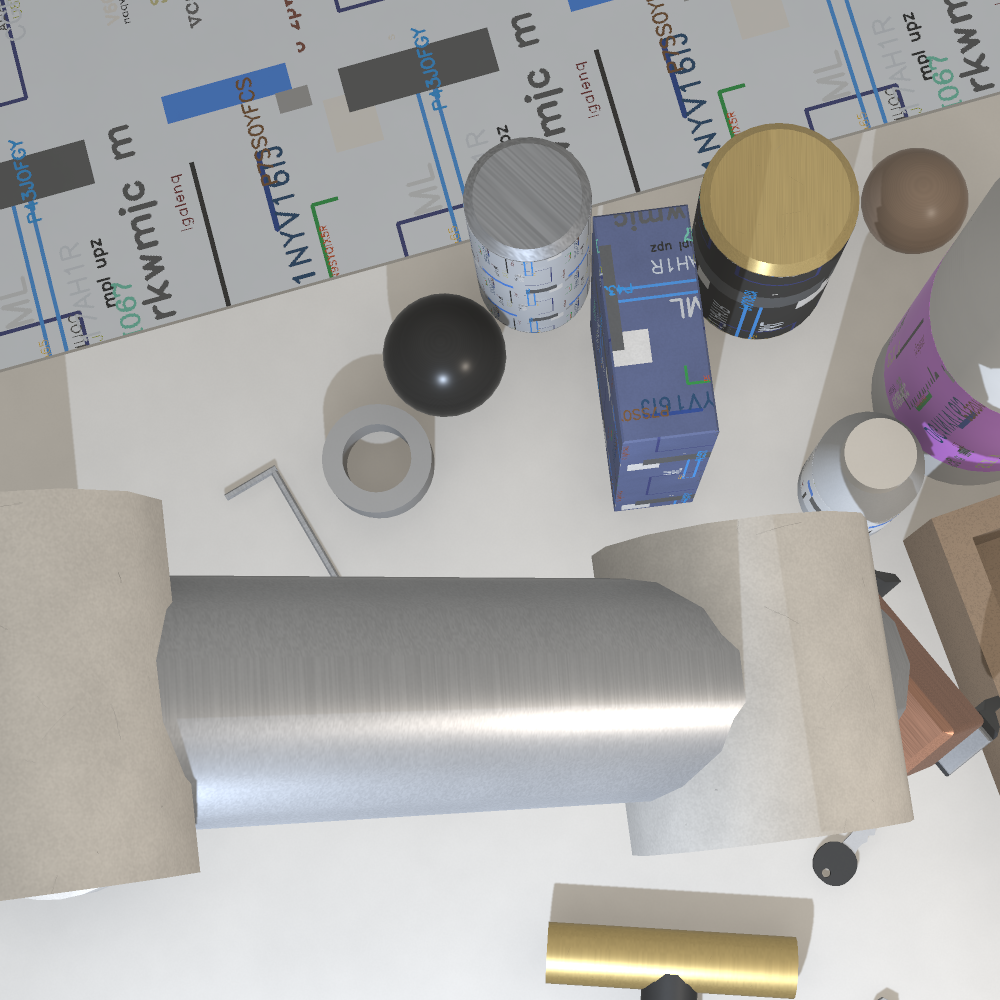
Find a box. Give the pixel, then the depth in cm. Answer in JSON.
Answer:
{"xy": [651, 357], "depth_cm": 74.3}

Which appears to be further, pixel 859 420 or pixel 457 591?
pixel 859 420

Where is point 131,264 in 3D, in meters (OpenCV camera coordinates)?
(-0.302, -0.193, 1.607)

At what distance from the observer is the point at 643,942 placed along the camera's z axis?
2.836 feet

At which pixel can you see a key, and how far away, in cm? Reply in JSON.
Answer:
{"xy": [840, 858], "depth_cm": 88.7}

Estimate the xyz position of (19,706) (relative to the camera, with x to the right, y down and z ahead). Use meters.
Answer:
(-0.108, 0.046, 0.440)

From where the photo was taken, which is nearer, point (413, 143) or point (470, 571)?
point (470, 571)

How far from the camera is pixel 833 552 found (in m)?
0.56

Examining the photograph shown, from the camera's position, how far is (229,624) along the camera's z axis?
0.48 meters

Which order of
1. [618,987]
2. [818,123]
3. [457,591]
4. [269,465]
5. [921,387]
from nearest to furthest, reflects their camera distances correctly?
1. [457,591]
2. [921,387]
3. [618,987]
4. [269,465]
5. [818,123]

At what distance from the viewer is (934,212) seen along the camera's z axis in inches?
34.89

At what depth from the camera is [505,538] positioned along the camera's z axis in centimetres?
91.8

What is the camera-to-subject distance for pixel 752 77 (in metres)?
1.61

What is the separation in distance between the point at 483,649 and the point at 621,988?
418 millimetres

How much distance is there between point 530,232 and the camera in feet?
2.63

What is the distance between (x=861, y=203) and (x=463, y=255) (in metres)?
0.19

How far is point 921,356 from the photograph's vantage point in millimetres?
794

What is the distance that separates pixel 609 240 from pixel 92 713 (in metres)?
0.36

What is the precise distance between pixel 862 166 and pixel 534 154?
0.21 m
